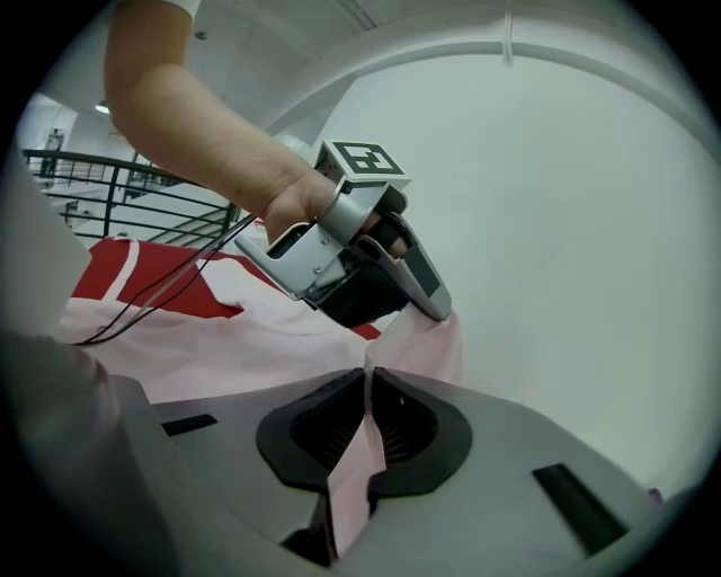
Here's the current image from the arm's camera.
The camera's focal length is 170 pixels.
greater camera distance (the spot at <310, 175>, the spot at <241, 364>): the spot at <241, 364>
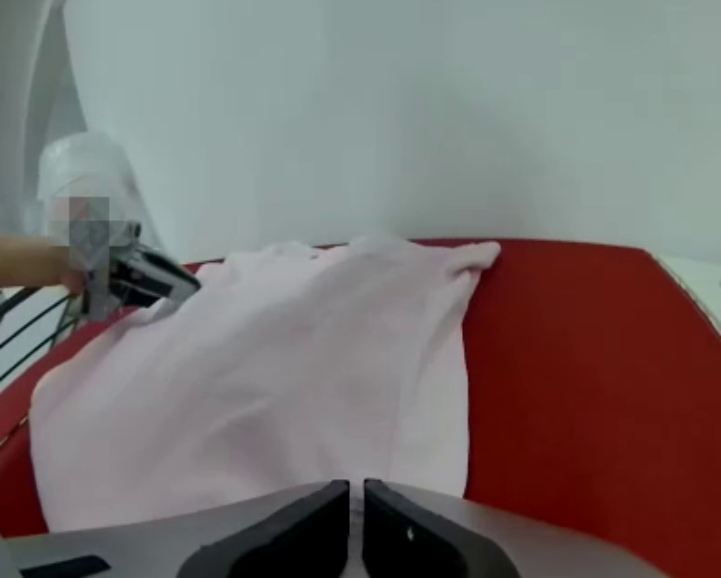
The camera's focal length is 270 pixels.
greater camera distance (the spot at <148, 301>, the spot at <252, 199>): the spot at <252, 199>
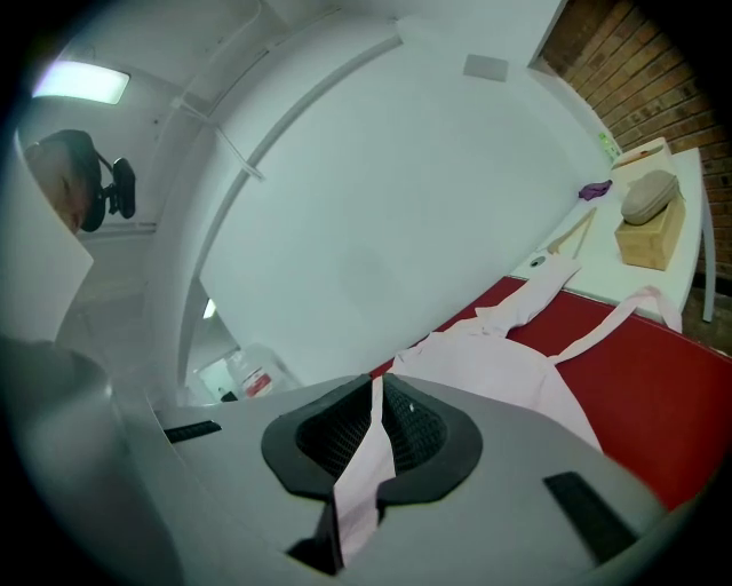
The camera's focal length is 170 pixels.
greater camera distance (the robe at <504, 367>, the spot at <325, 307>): the spot at <325, 307>
